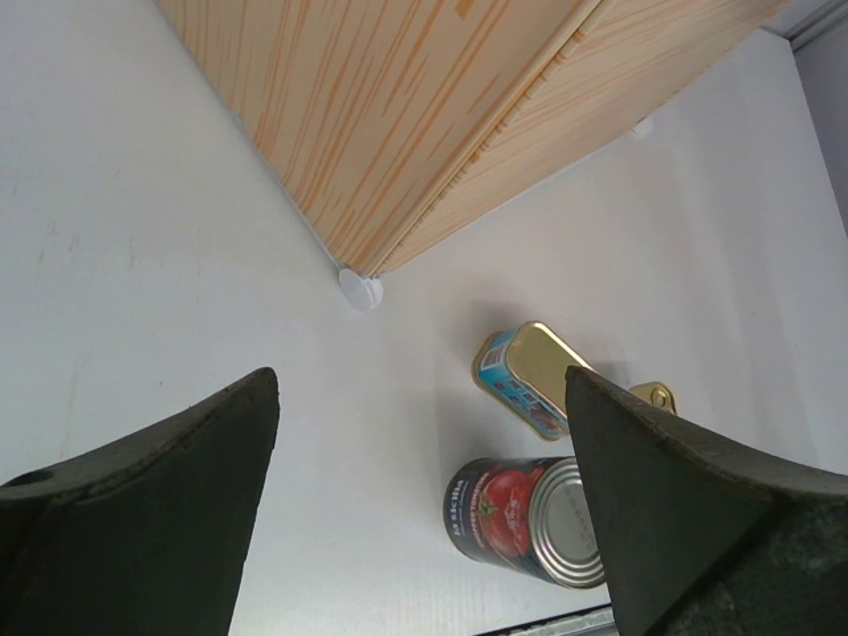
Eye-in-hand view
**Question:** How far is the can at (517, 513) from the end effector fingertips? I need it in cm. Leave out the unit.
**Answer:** 17.8

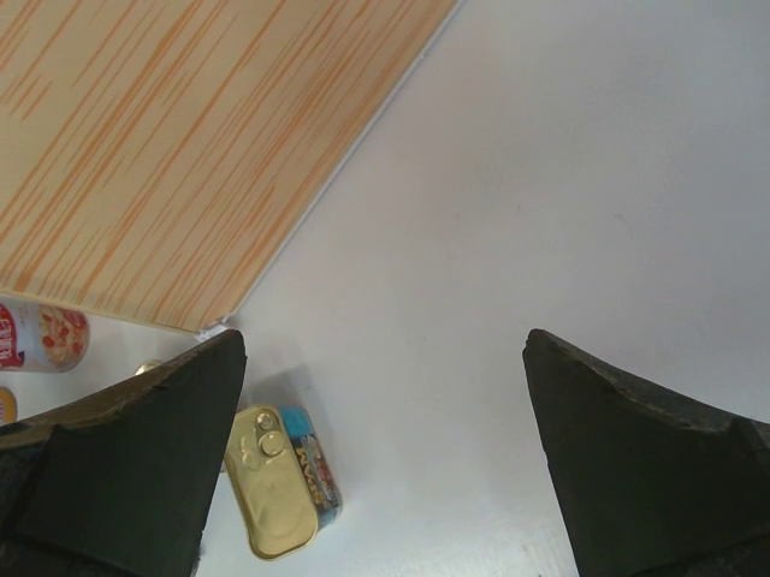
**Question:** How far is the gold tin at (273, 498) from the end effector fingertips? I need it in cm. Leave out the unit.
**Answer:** 22.9

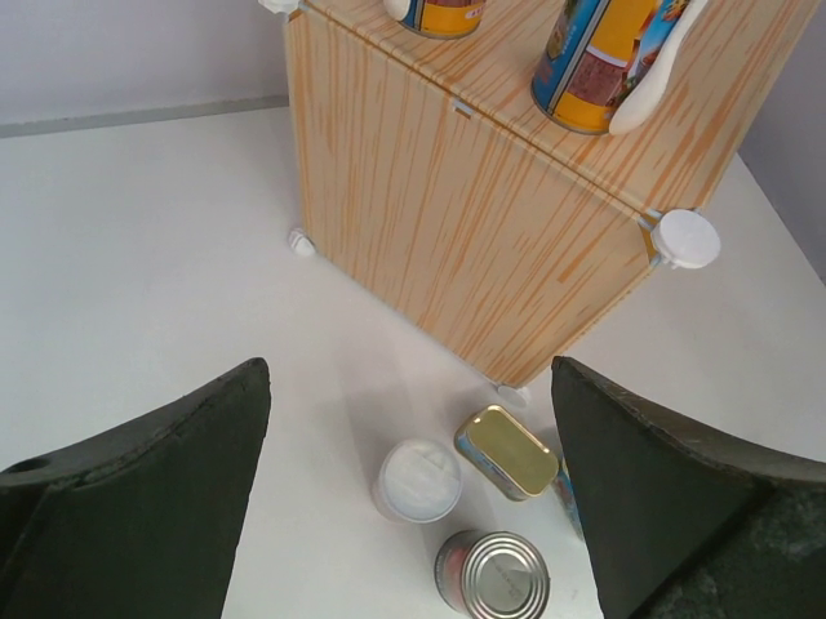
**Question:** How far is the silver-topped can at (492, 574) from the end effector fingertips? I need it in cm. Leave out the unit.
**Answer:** 31.7

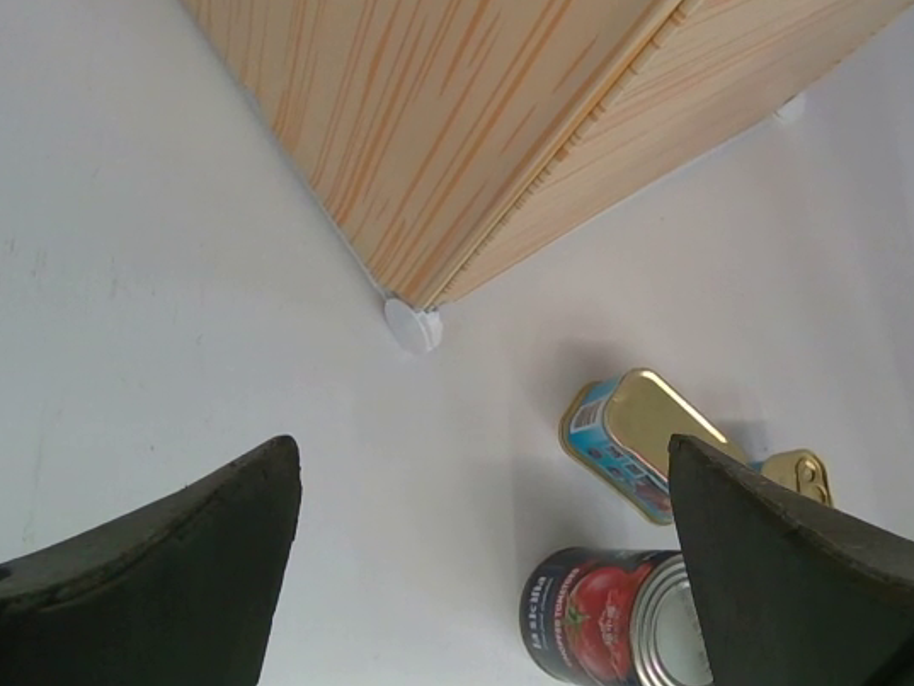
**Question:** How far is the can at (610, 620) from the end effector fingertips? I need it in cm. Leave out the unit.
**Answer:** 17.6

